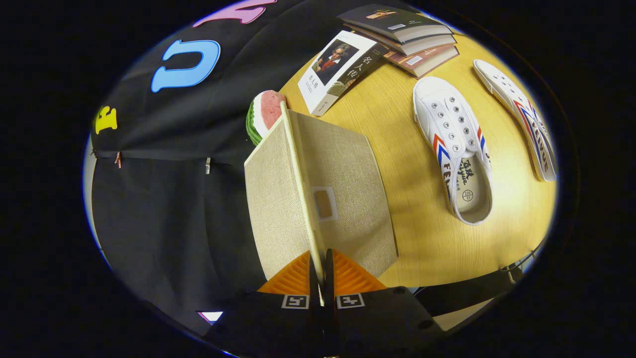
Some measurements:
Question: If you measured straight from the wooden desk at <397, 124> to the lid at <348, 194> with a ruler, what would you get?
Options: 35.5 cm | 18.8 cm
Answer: 18.8 cm

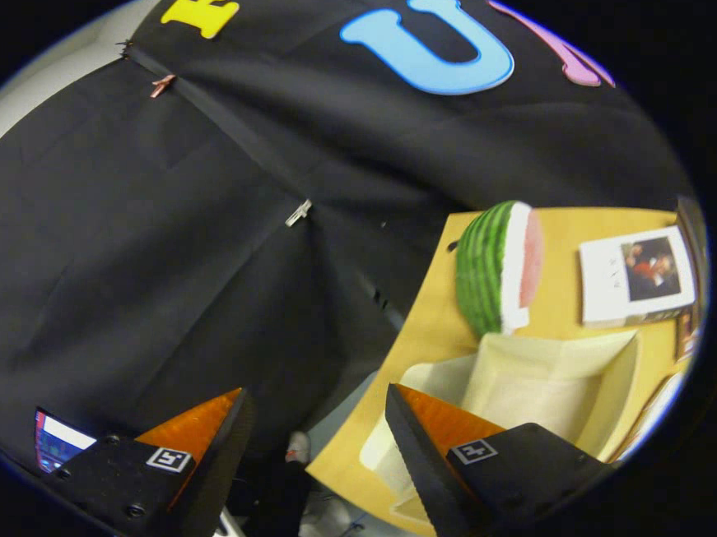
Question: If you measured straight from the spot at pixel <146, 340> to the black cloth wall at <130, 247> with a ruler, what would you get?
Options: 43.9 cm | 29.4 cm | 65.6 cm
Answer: 29.4 cm

